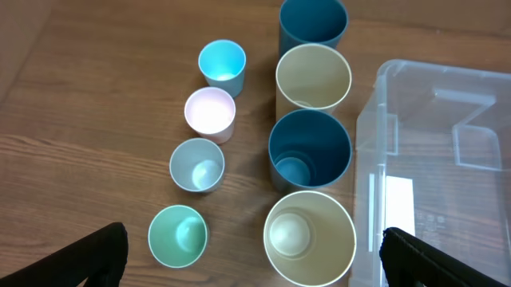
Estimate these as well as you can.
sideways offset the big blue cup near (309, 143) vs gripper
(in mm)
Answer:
77mm to the right
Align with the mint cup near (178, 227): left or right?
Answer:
left
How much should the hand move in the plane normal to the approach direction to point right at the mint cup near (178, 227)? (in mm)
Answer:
123mm to the left, 226mm down
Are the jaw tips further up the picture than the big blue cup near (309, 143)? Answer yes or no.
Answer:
no
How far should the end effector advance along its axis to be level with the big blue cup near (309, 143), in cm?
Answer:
26.8cm
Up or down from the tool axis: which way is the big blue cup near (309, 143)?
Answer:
down
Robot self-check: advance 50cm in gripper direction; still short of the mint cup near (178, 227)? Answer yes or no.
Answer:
no
